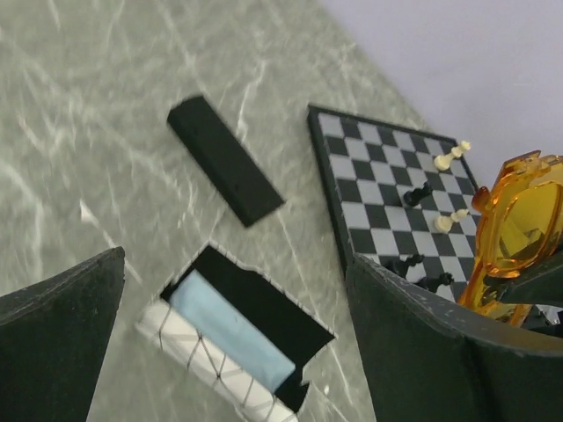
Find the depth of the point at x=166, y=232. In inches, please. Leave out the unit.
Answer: 15.0
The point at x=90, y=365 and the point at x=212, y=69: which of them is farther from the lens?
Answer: point at x=212, y=69
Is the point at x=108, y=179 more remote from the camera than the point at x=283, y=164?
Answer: no
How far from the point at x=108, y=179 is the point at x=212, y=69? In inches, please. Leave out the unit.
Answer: 9.3
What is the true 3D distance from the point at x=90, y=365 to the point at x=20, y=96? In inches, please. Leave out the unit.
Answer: 14.6
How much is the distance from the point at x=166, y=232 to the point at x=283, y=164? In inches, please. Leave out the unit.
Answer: 7.5
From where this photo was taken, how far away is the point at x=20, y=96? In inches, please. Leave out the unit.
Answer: 14.5
